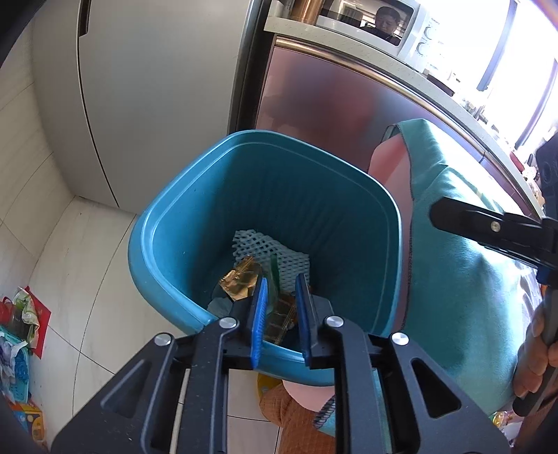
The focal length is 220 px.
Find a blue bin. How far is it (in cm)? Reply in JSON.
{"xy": [168, 217], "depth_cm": 15.1}
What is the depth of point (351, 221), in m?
0.24
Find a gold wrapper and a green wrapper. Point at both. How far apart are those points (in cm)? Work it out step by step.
Gold wrapper: pixel (240, 279), depth ≈ 27.6 cm
Green wrapper: pixel (272, 269), depth ≈ 28.2 cm
Offset in the image plane ≈ 4.4 cm
Depth offset = 28.2 - 27.6 = 0.6 cm
Straight-line distance = √(offset in the image plane² + depth offset²) = √(4.4² + 0.6²) = 4.4 cm
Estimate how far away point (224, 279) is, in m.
0.27
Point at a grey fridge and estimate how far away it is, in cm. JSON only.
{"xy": [140, 87], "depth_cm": 36.4}
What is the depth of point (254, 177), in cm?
24.4
